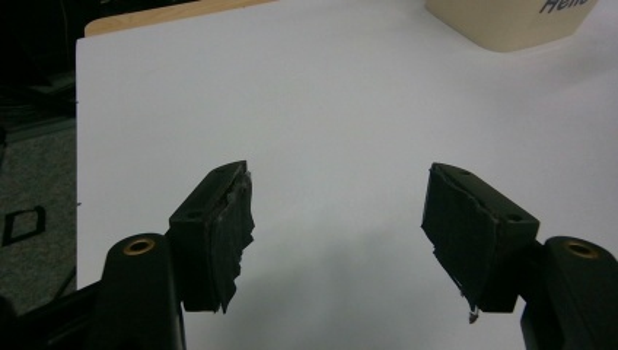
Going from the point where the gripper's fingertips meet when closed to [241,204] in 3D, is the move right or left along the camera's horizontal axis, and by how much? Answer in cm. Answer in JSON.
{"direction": "left", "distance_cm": 3.0}

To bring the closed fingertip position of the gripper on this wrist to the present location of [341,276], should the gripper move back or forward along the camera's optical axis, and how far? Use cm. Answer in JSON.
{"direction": "forward", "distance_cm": 7.2}

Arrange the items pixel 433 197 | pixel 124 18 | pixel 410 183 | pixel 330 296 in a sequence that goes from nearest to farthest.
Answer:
pixel 433 197 → pixel 330 296 → pixel 410 183 → pixel 124 18

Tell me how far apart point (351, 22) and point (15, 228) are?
107.3 centimetres

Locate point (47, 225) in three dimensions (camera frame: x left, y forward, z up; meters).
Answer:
(0.743, 0.893, -0.145)

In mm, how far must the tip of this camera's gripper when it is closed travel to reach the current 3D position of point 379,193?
118

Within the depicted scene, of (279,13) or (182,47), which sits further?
(279,13)

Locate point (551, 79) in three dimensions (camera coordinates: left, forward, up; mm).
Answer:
(-244, 313, 95)

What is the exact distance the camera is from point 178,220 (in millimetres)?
71

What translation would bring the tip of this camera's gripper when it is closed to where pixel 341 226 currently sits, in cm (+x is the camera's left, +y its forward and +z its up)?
(-1.2, 9.3, -2.7)

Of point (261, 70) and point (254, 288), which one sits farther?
point (261, 70)

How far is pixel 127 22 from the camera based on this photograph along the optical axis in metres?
0.410

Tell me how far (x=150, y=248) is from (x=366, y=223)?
158mm

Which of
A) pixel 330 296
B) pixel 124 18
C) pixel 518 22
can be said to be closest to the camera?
pixel 330 296

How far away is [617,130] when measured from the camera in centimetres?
26.6

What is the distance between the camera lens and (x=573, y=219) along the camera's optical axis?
0.691 feet

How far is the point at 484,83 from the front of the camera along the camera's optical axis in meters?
0.306

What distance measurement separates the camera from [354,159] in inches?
9.54

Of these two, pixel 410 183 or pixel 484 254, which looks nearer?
pixel 484 254

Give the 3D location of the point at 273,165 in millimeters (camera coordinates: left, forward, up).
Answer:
(26, 237, 7)

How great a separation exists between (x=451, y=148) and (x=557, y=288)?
0.208 metres

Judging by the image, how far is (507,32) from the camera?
32.7 cm

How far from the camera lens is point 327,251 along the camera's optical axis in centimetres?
19.4

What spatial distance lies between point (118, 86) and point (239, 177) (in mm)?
270

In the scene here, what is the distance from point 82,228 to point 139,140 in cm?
8.0

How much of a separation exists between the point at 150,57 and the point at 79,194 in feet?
0.574

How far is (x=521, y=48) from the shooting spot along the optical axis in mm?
348
